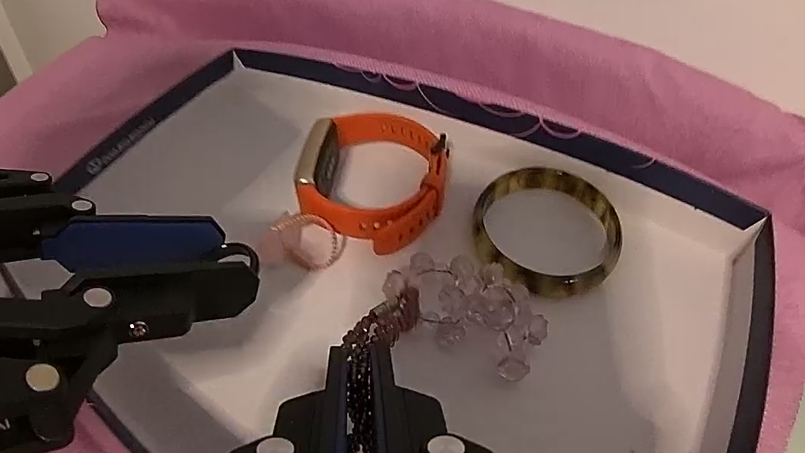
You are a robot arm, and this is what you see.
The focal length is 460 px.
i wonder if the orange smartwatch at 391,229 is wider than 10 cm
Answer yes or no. no
